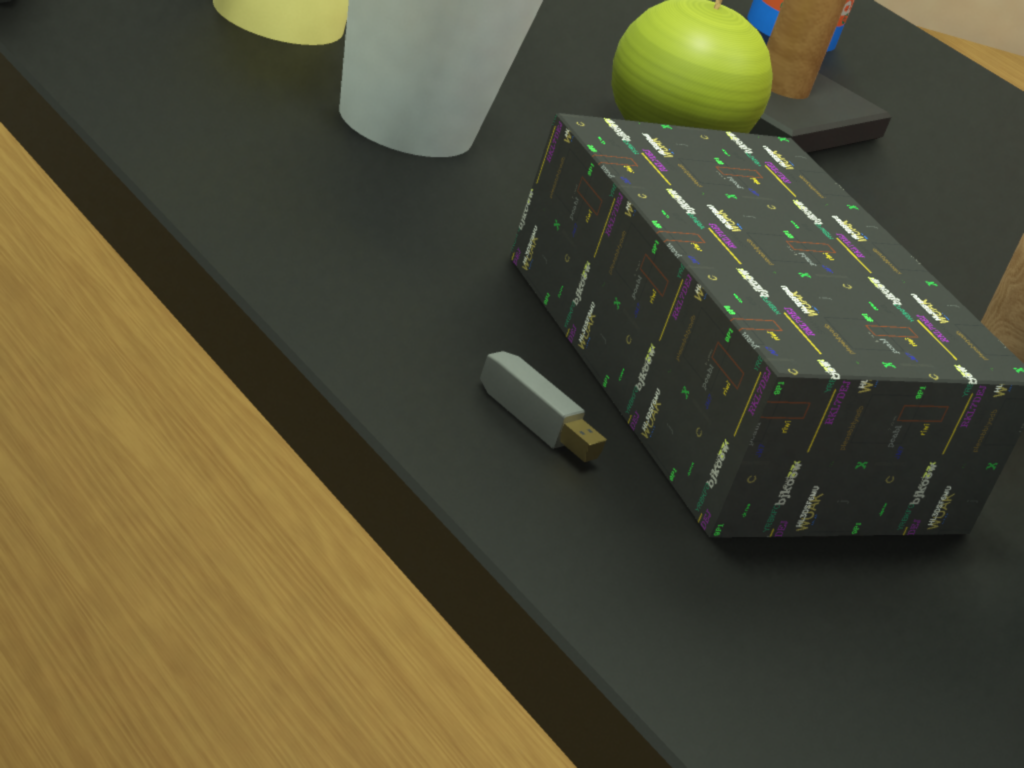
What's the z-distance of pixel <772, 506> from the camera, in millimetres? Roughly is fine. around 559 millimetres
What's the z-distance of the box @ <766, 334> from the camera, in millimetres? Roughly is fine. around 547 millimetres
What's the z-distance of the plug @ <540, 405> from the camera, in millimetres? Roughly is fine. around 576 millimetres
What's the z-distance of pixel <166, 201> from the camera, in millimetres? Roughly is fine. around 642 millimetres
